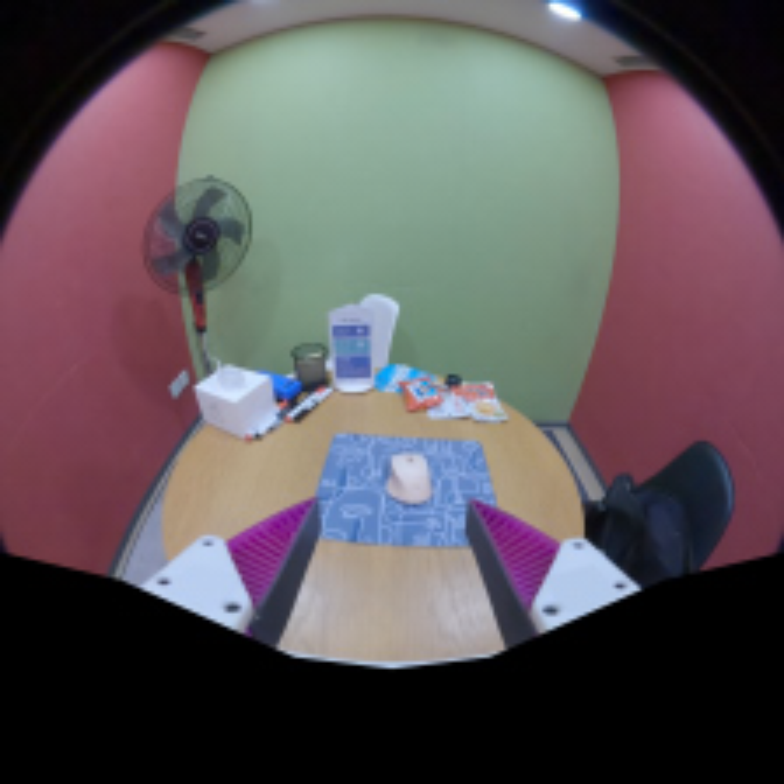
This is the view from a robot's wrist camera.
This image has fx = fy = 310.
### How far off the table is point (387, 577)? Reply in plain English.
It's 0 mm up.

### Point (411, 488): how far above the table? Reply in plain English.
It's 30 mm up.

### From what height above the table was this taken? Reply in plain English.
The camera is at 404 mm.

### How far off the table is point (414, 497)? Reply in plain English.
It's 18 mm up.

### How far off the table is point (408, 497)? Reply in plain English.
Its height is 18 mm.

